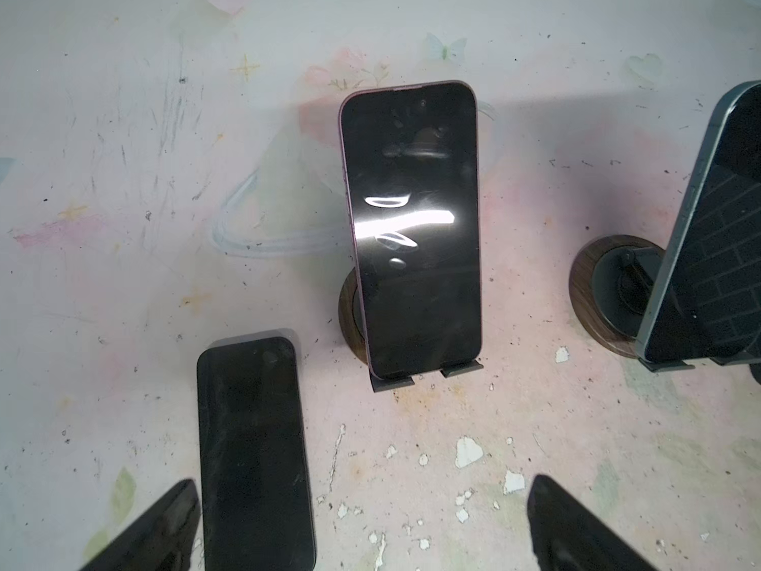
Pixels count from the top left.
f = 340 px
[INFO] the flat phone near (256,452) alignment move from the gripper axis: 7.0 centimeters to the left / 11.0 centimeters down
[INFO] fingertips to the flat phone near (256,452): 16.9 centimeters
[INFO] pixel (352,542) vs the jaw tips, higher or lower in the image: lower
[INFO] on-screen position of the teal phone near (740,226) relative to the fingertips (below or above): above
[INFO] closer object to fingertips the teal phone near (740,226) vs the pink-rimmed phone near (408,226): the pink-rimmed phone
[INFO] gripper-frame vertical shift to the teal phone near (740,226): 3.9 centimeters up
